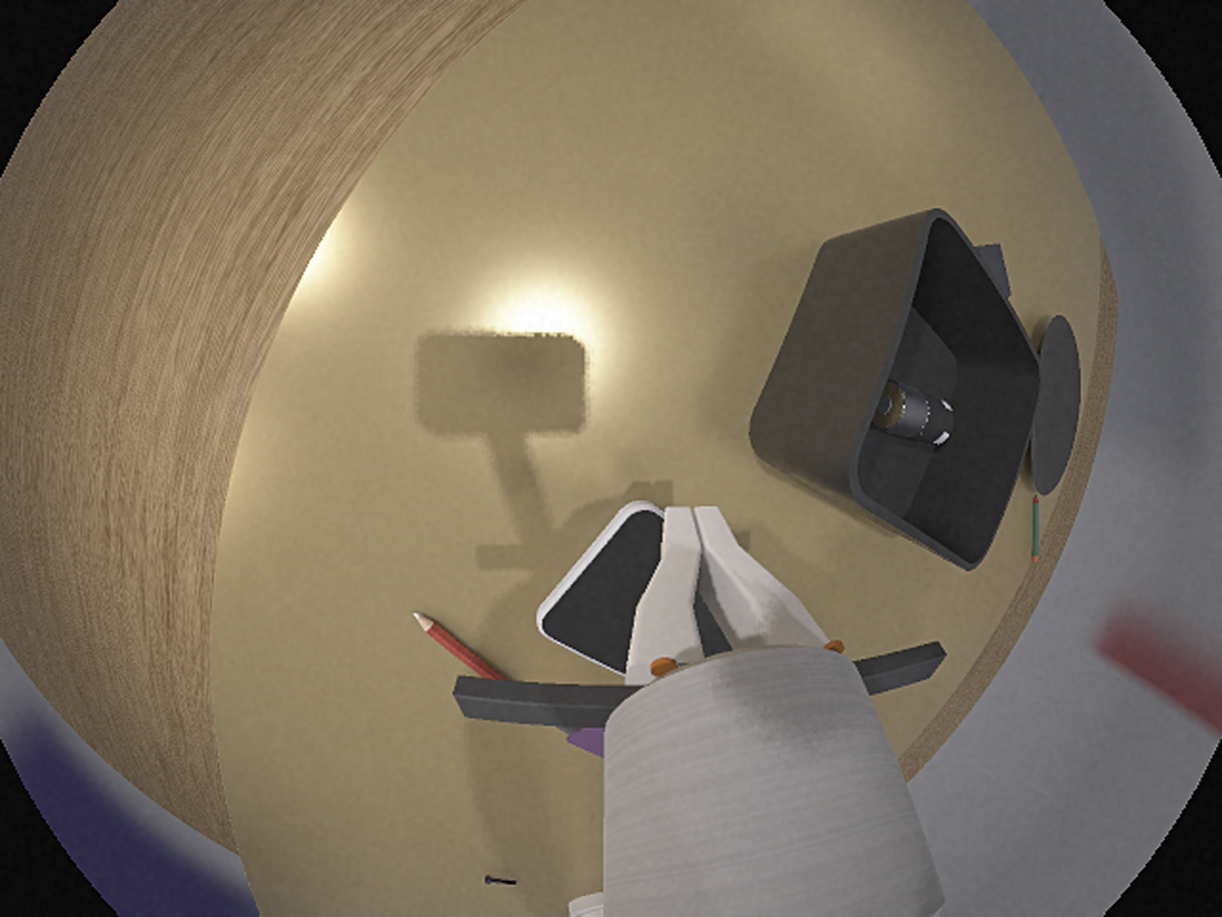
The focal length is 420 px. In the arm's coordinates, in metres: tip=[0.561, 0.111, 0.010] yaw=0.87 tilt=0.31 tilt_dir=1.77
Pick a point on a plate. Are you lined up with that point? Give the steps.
Plate: at (1056, 405)
Spot straight below the gripper: (653, 492)
Gap right in the image ≈ 0.439 m
Gap up in the image ≈ 0.055 m
Image right, in the arm's axes = (cos(yaw), sin(yaw)) = (cos(0.87), sin(0.87)) = (0.645, 0.764)
Image up, in the arm's axes = (-sin(yaw), cos(yaw)) = (-0.764, 0.645)
Move = gap right × image right + gap up × image up = 0.439 × (0.645, 0.764) + 0.055 × (-0.764, 0.645) = (0.241, 0.371) m
Target = tip + move = (0.561, 0.111) + (0.241, 0.371) = (0.802, 0.482) m
Distance to move = √(0.241² + 0.371²) = 0.442 m
Lined up (within 0.02 m)? 0.442 ≥ 0.02, so no
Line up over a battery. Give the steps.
Battery: at (913, 413)
Spot straight below the gripper: (653, 492)
Gap right in the image ≈ 0.125 m
Gap up in the image ≈ 0.040 m
Image right, in the arm's axes = (cos(yaw), sin(yaw)) = (cos(0.87), sin(0.87)) = (0.645, 0.764)
Image up, in the arm's axes = (-sin(yaw), cos(yaw)) = (-0.764, 0.645)
Move = gap right × image right + gap up × image up = 0.125 × (0.645, 0.764) + 0.040 × (-0.764, 0.645) = (0.050, 0.121) m
Target = tip + move = (0.561, 0.111) + (0.050, 0.121) = (0.611, 0.232) m
Distance to move = √(0.050² + 0.121²) = 0.131 m
Lined up before the move (within 0.02 m)? 0.131 ≥ 0.02, so no
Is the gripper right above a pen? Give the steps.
Pen: at (1035, 528)
Spot straight below the gripper: (653, 492)
Gap right in the image ≈ 0.440 m
Gap up in the image ≈ -0.075 m
Image right, in the arm's axes = (cos(yaw), sin(yaw)) = (cos(0.87), sin(0.87)) = (0.645, 0.764)
Image up, in the arm's axes = (-sin(yaw), cos(yaw)) = (-0.764, 0.645)
Move = gap right × image right + gap up × image up = 0.440 × (0.645, 0.764) + (-0.075) × (-0.764, 0.645) = (0.341, 0.288) m
Target = tip + move = (0.561, 0.111) + (0.341, 0.288) = (0.902, 0.399) m
Distance to move = √(0.341² + 0.288²) = 0.446 m
Lined up (within 0.02 m)? 0.446 ≥ 0.02, so no
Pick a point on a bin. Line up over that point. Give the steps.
Bin: at (934, 356)
Spot straight below the gripper: (653, 492)
Gap right in the image ≈ 0.178 m
Gap up in the image ≈ 0.073 m
Image right, in the arm's axes = (cos(yaw), sin(yaw)) = (cos(0.87), sin(0.87)) = (0.645, 0.764)
Image up, in the arm's axes = (-sin(yaw), cos(yaw)) = (-0.764, 0.645)
Move = gap right × image right + gap up × image up = 0.178 × (0.645, 0.764) + 0.073 × (-0.764, 0.645) = (0.059, 0.183) m
Target = tip + move = (0.561, 0.111) + (0.059, 0.183) = (0.620, 0.294) m
Distance to move = √(0.059² + 0.183²) = 0.192 m
Lined up before the move (within 0.02 m)? 0.192 ≥ 0.02, so no
